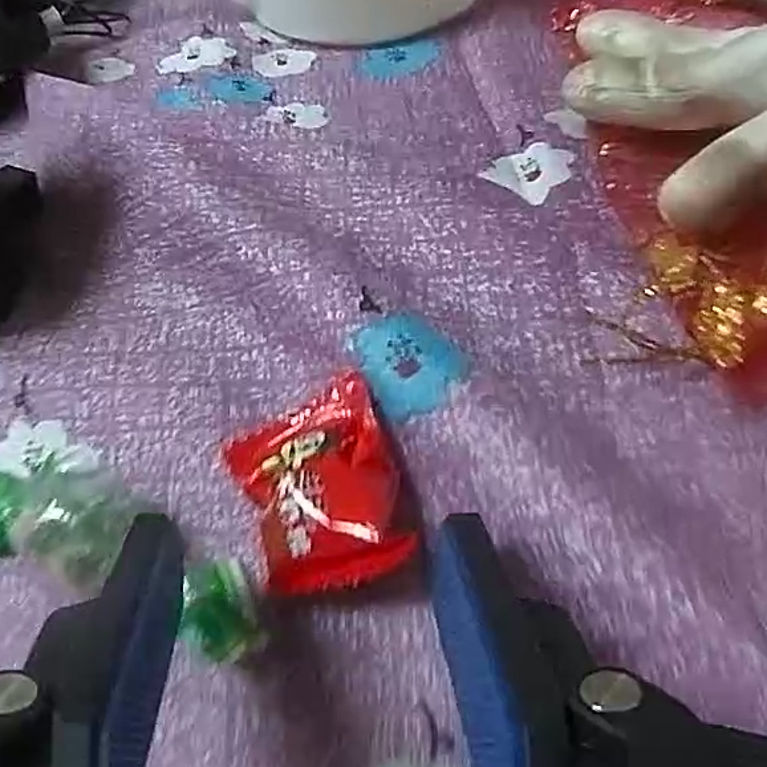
1. How far off is the red snack packet near <324, 481> from whoever took this picture (centimetres)?
13.6 centimetres
2. Let's figure out how wide the red snack packet near <324, 481> is. Answer in centimetres.
2.5 centimetres
